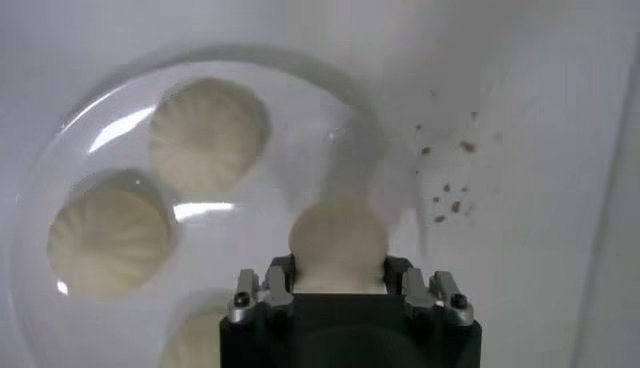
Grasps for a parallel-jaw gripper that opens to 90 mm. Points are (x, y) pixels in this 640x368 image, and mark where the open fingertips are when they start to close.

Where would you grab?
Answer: [[67, 194], [158, 278]]

